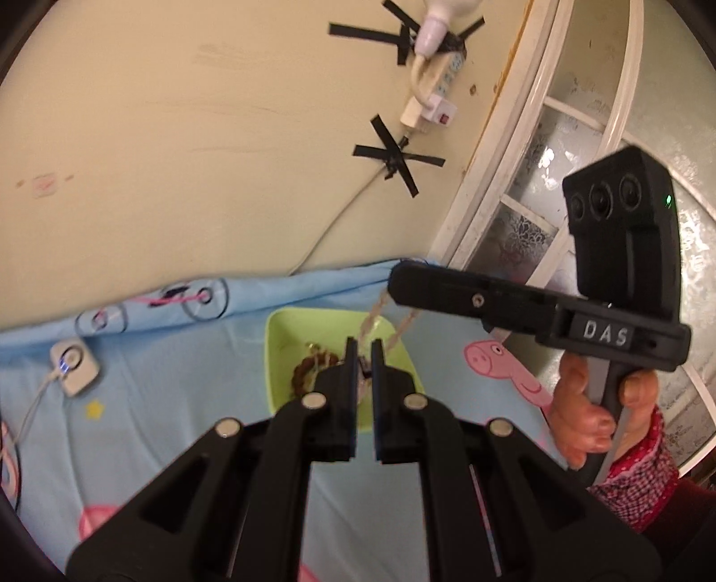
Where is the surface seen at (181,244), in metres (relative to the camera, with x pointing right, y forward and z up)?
(-0.227, 0.295, 0.051)

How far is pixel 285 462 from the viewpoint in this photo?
0.05 metres

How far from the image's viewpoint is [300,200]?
375 millimetres

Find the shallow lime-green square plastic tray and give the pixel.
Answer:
(280, 353)

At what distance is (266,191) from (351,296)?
0.787ft

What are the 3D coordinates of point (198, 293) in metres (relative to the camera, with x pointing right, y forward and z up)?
(-0.215, 0.322, -0.011)

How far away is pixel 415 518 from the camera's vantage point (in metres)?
0.21

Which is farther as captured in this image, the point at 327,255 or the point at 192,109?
the point at 327,255

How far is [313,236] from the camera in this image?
43.2 centimetres

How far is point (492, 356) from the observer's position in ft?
1.55

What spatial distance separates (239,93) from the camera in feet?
0.74

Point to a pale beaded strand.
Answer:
(405,326)

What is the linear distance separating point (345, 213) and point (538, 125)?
503mm

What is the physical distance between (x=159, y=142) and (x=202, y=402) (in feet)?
0.94

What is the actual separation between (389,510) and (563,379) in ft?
0.74

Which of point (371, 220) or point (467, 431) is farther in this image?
point (371, 220)

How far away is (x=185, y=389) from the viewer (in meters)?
0.25

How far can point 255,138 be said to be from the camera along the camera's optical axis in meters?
0.28

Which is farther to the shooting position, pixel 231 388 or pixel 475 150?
pixel 475 150

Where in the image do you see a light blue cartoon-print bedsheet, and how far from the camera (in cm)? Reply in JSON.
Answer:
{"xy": [188, 358], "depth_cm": 28.5}
